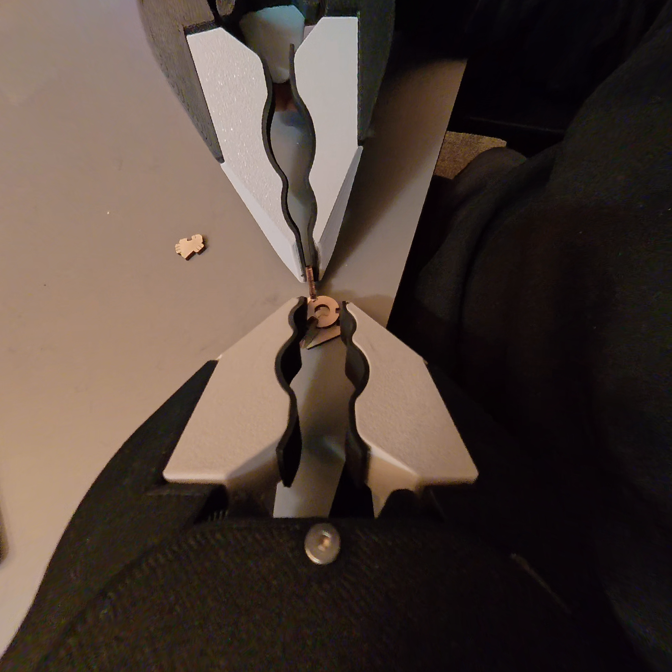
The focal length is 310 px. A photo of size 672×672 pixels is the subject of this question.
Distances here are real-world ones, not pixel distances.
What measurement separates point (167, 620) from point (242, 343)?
73 millimetres

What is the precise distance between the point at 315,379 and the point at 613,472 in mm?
115

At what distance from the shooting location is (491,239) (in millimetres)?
170

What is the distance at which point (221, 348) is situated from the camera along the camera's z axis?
15.7 cm

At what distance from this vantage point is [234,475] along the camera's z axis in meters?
0.063

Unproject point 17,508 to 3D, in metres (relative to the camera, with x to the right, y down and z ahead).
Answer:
(-0.143, 0.077, 0.133)

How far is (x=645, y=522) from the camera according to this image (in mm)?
98

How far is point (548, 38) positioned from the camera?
22.7cm

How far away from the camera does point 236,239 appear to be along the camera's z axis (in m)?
0.181

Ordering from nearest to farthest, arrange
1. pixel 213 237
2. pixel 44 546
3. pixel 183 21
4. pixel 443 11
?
1. pixel 183 21
2. pixel 44 546
3. pixel 213 237
4. pixel 443 11

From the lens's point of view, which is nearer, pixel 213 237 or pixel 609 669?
pixel 609 669

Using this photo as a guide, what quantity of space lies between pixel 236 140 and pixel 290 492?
150 millimetres

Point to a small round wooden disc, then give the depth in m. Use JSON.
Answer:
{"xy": [322, 311], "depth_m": 0.159}

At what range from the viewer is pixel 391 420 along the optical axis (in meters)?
0.077

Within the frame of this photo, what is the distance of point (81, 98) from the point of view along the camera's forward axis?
233 mm

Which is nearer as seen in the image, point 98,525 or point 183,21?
point 98,525

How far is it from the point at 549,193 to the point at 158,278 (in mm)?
207

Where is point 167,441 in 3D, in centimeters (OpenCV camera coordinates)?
(-4.0, 2.4, 7.0)
